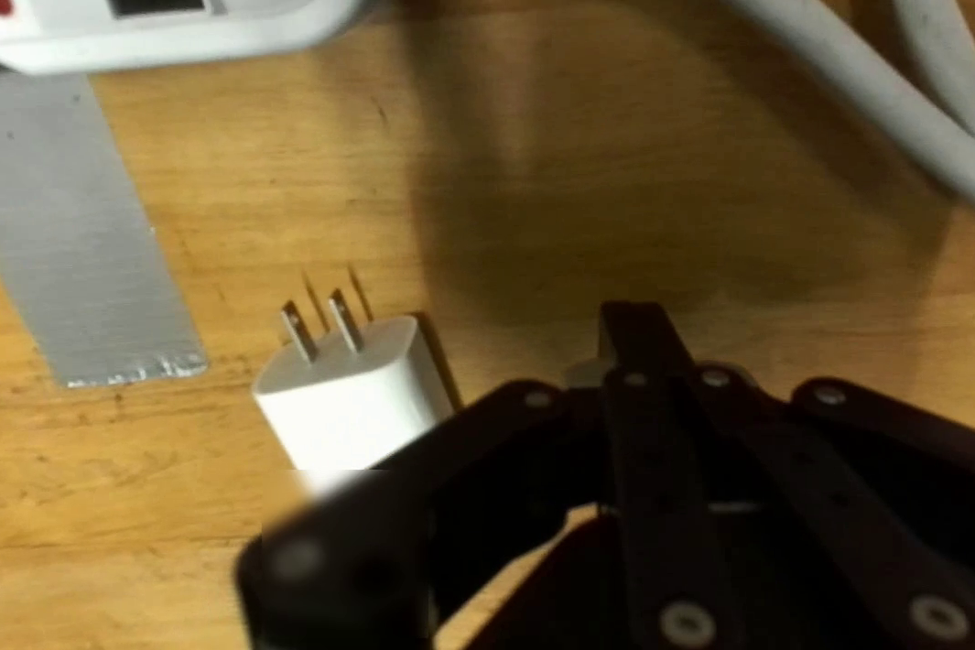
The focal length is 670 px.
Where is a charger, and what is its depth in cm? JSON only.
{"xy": [348, 404], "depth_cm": 16.8}
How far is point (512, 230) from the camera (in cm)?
17.0
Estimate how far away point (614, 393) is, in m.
0.11
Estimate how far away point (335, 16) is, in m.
0.12
